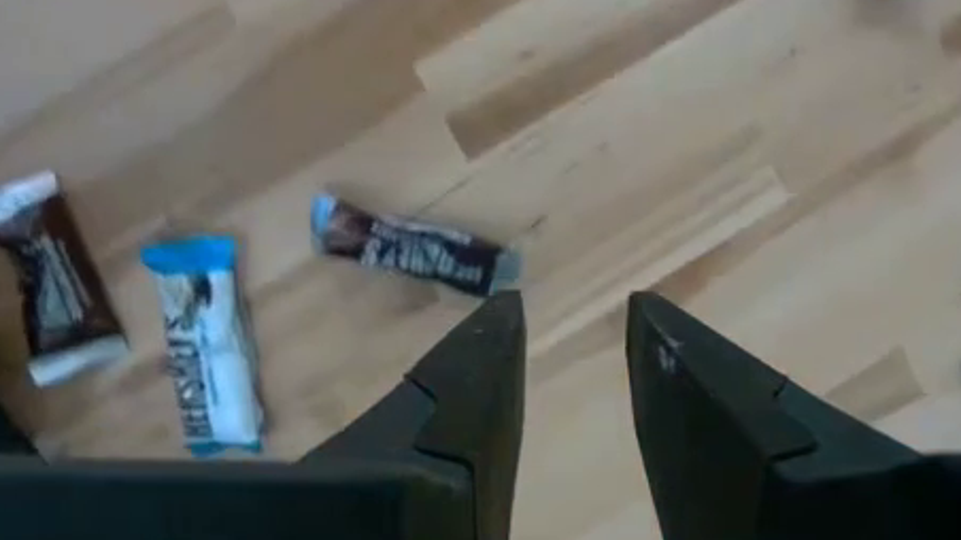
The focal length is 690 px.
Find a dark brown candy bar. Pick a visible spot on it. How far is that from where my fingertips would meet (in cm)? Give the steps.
Where the fingertips would meet: at (583, 328), depth ≈ 11.0 cm
Dark brown candy bar: at (15, 213), depth ≈ 24.8 cm
Forward = object depth - fingertip depth = 24.8 - 11.0 = 13.8 cm
Right of the fingertips ≈ -19.3 cm
Down from the fingertips ≈ -1.7 cm
Distance = sqrt(forward^2 + right^2 + down^2) = sqrt(13.8^2 + (-19.3)^2 + (-1.7)^2) = 23.8 cm
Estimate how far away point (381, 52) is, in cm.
26.6
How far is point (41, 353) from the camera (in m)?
0.256
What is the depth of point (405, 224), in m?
0.270
